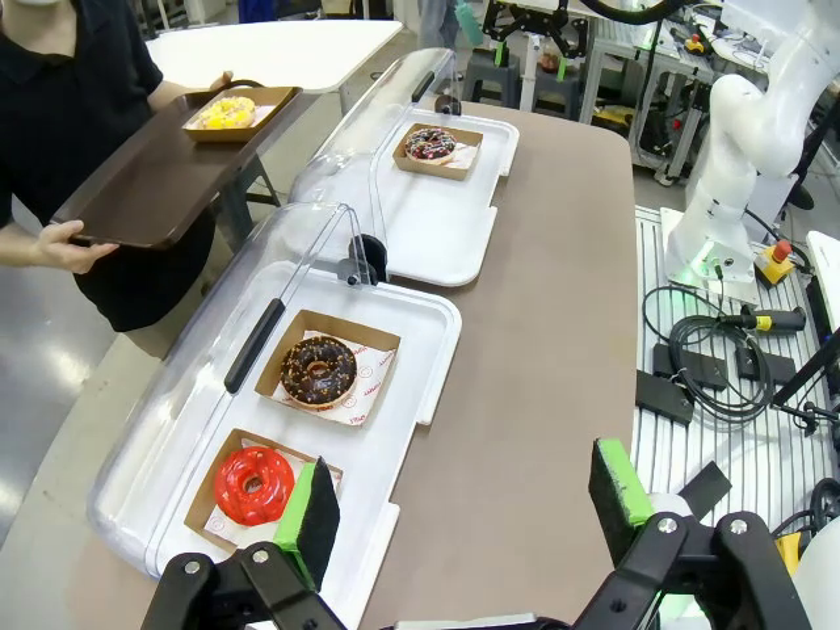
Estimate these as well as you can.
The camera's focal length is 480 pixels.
> Estimate the true distance between the tray at (141, 200) and the chocolate donut at (319, 366). Answer in inches. No need to be exact.
They're about 12 in apart.
> What's the length of the vector from the cardboard box at (470, 138) to the red donut at (255, 479)? Answer in inches. No need to be exact.
Best guess: 28 in.
> Do you know how wide the chocolate donut at (319, 366) is? Answer in inches. No need to be exact.
Close to 4 in.
> Which is the far one, the tray at (141, 200) or the cardboard box at (470, 138)?
The cardboard box is farther.
